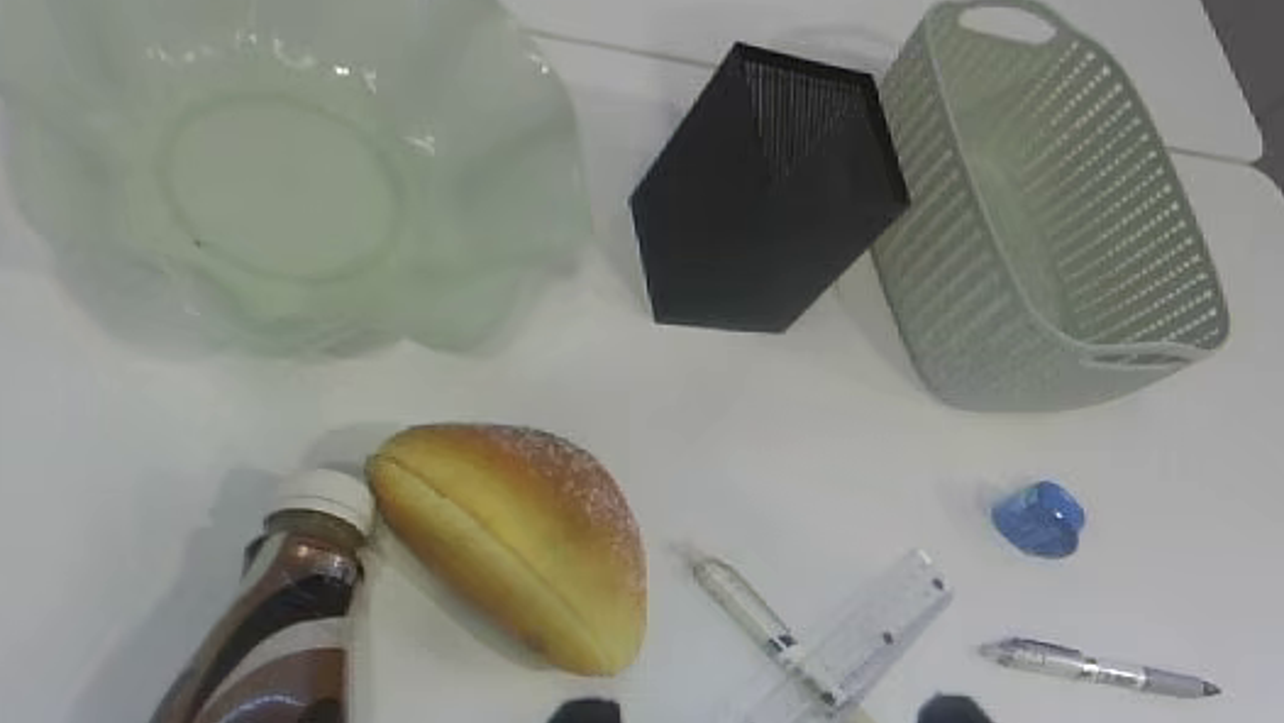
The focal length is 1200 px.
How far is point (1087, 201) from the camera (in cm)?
70.3
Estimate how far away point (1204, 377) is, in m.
0.75
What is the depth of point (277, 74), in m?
0.50
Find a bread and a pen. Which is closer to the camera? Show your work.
Bread: at (511, 514), depth ≈ 40.7 cm
Pen: at (1016, 653), depth ≈ 56.3 cm
Compare the depths: 40.7 < 56.3
Answer: bread
